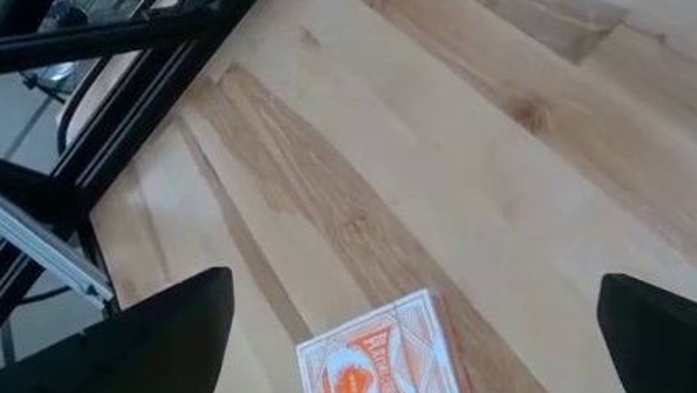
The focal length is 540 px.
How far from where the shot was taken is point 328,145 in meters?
0.381

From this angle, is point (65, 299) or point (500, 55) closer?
point (500, 55)

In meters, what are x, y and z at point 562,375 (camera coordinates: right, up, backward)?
(0.101, -0.084, -0.249)

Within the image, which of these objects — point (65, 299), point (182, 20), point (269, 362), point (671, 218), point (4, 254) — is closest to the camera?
point (671, 218)

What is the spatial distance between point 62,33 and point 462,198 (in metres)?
0.344

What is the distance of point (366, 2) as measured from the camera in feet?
1.321

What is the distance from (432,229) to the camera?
1.025ft

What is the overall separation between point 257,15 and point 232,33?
1.21 inches

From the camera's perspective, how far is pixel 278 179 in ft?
1.307

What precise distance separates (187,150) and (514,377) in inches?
13.19

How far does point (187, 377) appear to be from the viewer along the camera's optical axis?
0.283 feet

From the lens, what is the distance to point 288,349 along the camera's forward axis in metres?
0.345

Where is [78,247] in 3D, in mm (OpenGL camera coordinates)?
(-260, -50, -527)

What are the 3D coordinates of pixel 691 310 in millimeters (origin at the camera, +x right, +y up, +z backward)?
(55, -18, -84)

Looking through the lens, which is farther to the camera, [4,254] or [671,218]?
[4,254]

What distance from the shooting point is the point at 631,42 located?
27.8 cm

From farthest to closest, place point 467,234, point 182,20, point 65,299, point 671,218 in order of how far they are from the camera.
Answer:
point 65,299, point 182,20, point 467,234, point 671,218

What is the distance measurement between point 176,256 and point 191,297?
1.215ft

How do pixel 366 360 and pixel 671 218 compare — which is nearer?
pixel 671 218

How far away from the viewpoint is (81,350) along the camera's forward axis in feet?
0.229

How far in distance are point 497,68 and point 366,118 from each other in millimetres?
93

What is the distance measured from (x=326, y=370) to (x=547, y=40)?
227mm

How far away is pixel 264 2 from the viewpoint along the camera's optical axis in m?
0.479
